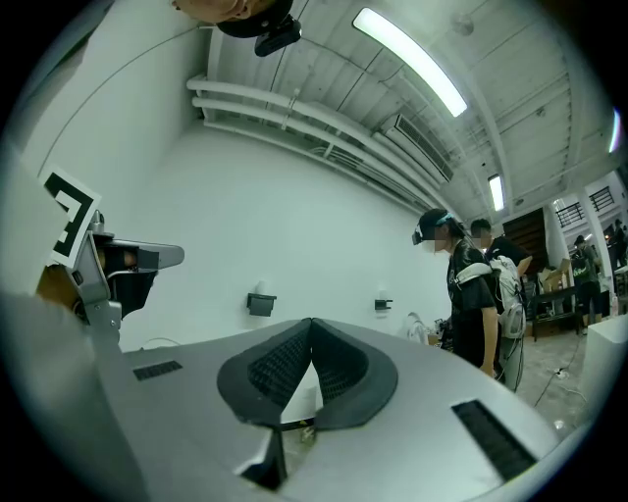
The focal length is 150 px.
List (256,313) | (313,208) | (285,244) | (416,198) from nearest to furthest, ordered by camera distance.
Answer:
(256,313) → (285,244) → (313,208) → (416,198)

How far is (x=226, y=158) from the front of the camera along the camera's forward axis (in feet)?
3.530

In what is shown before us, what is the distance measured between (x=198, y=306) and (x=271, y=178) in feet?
3.681

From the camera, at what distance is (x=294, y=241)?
1.130 m

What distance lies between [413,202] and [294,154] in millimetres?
1888

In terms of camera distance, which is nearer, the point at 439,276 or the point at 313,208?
the point at 313,208

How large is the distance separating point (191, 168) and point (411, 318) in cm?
262.3

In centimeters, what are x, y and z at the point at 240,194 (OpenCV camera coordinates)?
(-57.2, -41.9, 105.2)

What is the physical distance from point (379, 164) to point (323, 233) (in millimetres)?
1030

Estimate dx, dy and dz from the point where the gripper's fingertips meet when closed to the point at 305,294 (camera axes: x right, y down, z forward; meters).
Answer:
(-0.056, 0.283, 0.938)

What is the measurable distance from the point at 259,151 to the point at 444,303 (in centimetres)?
330.7

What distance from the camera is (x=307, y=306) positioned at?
102.3 centimetres

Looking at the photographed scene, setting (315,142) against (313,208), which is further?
(315,142)

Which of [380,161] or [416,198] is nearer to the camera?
[380,161]

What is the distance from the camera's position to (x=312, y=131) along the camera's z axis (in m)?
1.148

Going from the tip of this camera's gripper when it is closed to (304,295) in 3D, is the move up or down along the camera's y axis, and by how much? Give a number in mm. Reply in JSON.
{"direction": "down", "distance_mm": 289}

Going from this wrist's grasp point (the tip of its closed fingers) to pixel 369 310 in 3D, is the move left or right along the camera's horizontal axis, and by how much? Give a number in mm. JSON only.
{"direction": "right", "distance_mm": 505}

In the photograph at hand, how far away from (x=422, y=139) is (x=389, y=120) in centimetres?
42.1

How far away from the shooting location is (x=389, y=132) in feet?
3.784

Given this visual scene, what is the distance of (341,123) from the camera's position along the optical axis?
1.060 meters

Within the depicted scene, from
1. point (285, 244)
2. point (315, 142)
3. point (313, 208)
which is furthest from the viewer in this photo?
point (315, 142)

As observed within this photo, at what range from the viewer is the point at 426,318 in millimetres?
1587

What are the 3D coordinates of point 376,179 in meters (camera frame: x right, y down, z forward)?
(0.794, -0.877, 1.722)

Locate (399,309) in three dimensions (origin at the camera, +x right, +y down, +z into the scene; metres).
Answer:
(0.923, 0.661, 1.406)

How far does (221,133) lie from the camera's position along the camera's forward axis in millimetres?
1115

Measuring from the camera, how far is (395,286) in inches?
57.64

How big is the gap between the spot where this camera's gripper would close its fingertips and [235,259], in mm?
959
